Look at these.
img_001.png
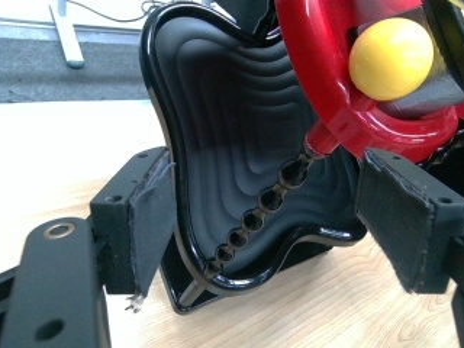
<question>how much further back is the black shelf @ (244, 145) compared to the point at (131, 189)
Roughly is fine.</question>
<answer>274 mm.</answer>
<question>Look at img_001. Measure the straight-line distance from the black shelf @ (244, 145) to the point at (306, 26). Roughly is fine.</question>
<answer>Straight line: 220 mm.</answer>
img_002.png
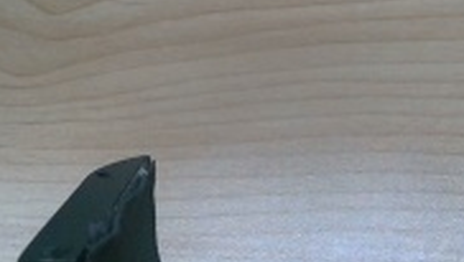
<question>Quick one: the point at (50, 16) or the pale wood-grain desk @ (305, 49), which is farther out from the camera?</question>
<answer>The point at (50, 16) is further away.</answer>
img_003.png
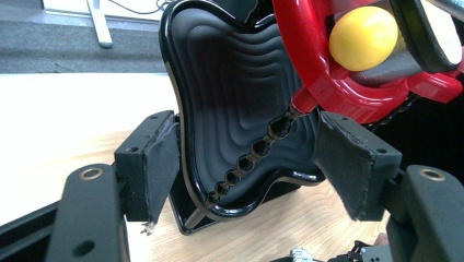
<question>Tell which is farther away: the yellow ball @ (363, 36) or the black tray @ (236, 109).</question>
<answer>The black tray is further.</answer>
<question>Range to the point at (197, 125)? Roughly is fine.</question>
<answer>About 309 mm.</answer>
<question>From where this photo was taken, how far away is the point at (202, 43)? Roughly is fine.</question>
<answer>The camera is 326 mm from the point at (202, 43).</answer>
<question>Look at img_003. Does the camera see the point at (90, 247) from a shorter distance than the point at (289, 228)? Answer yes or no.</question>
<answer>yes</answer>
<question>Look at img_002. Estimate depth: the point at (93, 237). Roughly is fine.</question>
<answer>Somewhere near 73 mm.</answer>
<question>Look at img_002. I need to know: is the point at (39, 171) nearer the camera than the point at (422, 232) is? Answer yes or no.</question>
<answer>no</answer>
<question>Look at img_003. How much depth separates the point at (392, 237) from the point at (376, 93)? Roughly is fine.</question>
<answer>That's about 80 mm.</answer>
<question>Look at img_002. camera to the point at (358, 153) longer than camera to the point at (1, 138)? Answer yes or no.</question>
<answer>no</answer>
